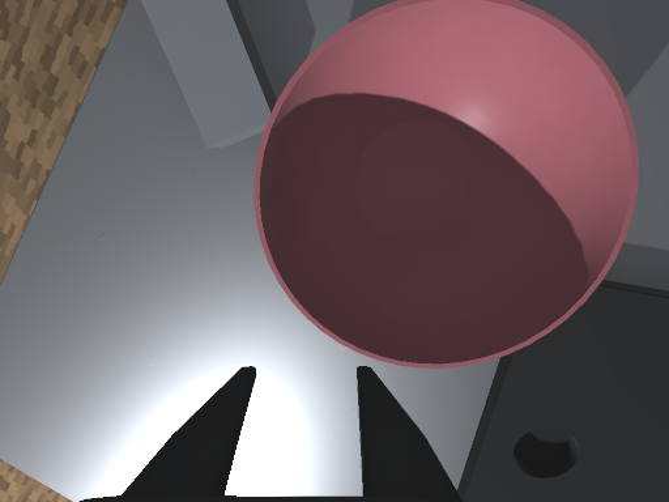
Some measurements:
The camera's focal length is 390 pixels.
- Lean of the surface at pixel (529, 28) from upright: 5 deg
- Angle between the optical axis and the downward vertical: 17 deg
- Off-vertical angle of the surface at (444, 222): 90 deg
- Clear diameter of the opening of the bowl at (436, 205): 160 millimetres
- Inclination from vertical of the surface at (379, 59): 27 deg
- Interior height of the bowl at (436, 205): 76 millimetres
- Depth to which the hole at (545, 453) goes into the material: 14 millimetres
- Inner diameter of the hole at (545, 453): 45 millimetres
